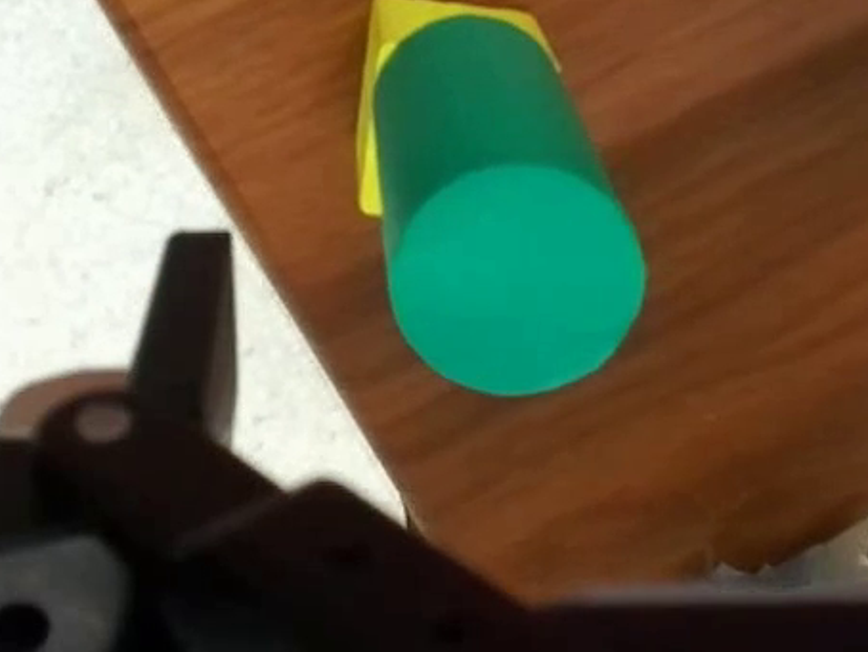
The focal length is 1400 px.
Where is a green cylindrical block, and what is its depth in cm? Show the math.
Location: (515, 268)
Edges: (386, 259), (595, 157)
Apparent size = sqrt((595 - 386)^2 + (259 - 157)^2) = 233 px
Actual size: about 2.6 cm
Distance from the camera = focal length * actual size / apparent size = 1400 * 2.6 / 233 = 15.6 cm
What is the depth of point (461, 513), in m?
0.271
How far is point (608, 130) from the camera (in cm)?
24.4
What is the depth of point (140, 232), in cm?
105.0
